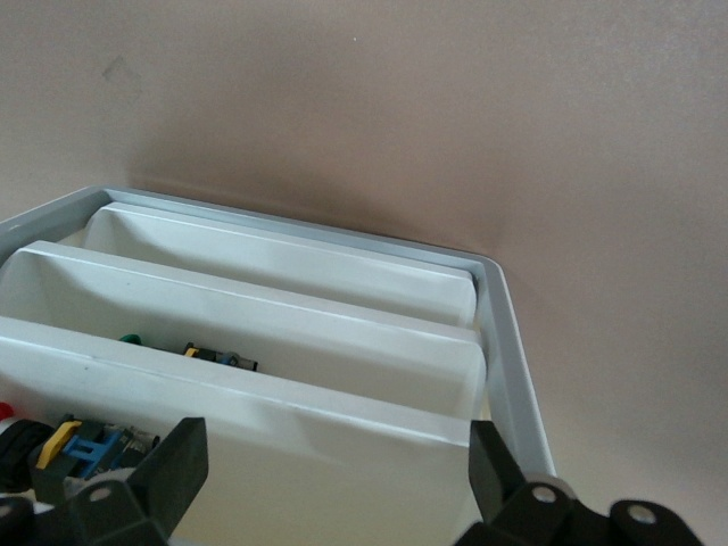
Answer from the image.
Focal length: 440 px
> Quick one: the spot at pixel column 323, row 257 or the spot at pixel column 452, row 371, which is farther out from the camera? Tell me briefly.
Probably the spot at pixel column 323, row 257.
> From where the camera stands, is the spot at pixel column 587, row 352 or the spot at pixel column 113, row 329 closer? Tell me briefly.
The spot at pixel column 113, row 329 is closer.
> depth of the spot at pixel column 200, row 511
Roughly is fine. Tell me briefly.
It's 0.21 metres away.
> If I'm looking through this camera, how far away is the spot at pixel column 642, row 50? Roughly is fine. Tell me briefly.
0.22 metres or so.
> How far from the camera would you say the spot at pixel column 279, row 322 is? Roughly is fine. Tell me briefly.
0.23 metres, roughly.
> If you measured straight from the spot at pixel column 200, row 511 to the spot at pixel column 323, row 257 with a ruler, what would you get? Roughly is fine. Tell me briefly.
Just about 0.15 metres.
